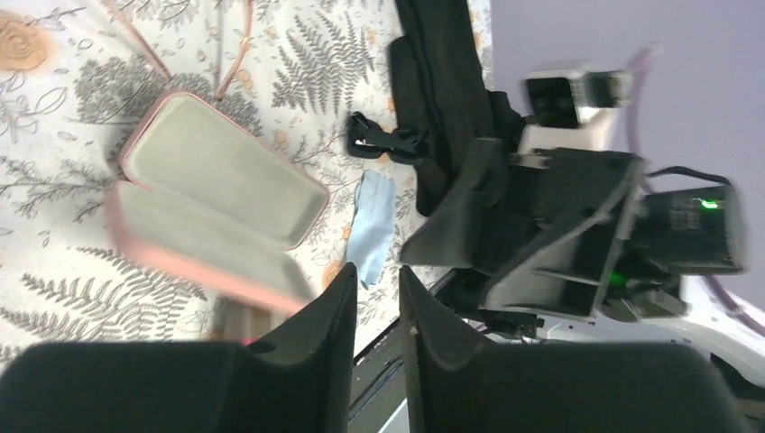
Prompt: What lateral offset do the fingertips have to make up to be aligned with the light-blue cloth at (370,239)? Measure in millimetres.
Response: 15 left

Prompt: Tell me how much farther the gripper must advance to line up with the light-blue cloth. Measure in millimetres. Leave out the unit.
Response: 202

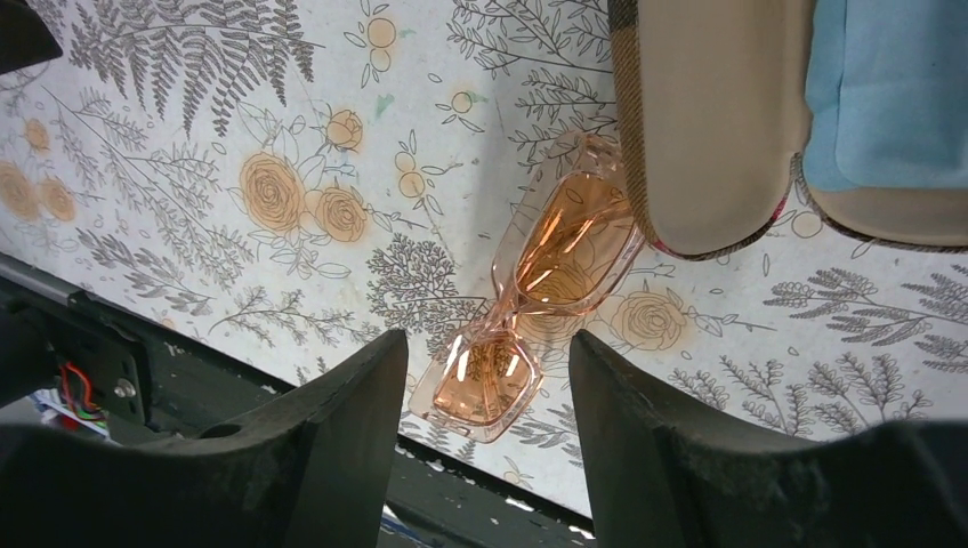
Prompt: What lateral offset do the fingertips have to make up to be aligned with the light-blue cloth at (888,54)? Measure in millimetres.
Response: 111 right

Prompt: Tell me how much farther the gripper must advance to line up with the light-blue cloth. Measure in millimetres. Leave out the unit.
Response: 53

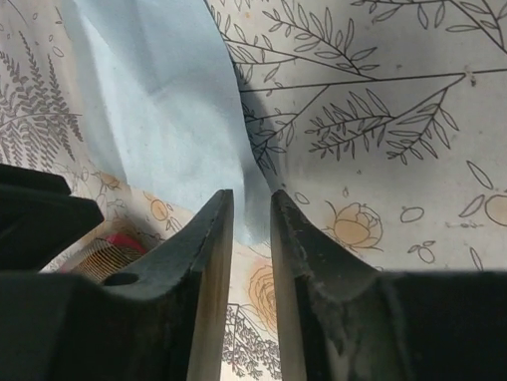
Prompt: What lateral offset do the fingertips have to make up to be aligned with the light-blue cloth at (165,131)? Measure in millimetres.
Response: 38 left

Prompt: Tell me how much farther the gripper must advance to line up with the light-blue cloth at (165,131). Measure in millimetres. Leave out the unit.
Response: 45

